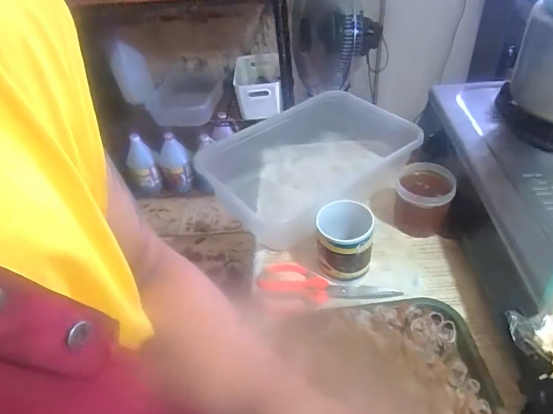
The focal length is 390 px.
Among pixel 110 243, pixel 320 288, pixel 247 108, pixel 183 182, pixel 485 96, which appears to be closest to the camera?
pixel 110 243

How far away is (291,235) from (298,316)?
18.6 centimetres

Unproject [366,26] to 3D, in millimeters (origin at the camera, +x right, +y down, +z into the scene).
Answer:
(366, -731, 1577)

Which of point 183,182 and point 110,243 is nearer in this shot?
point 110,243

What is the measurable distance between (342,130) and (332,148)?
46 mm

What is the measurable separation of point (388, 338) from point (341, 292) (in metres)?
0.106

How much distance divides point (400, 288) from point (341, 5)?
3.941 ft

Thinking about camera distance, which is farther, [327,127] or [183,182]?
[183,182]

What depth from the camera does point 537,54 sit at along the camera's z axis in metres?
0.580

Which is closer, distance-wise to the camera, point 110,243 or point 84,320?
point 84,320

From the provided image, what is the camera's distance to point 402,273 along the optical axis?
1.890 ft

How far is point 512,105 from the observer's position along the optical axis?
658 mm

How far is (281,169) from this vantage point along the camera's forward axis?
792mm

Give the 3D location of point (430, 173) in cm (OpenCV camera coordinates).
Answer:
(25.1, -5.5, 62.7)

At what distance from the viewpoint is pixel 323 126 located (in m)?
0.862

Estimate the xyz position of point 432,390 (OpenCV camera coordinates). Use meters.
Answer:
(0.176, 0.207, 0.433)

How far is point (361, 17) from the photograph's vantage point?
4.934 feet

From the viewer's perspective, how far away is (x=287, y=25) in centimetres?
155.2

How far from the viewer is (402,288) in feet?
1.836

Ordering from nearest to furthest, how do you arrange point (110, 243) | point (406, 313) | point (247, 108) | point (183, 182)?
1. point (110, 243)
2. point (406, 313)
3. point (247, 108)
4. point (183, 182)

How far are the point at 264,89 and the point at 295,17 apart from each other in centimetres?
31.5

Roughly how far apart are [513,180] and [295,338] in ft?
1.229

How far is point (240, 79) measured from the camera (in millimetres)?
1704
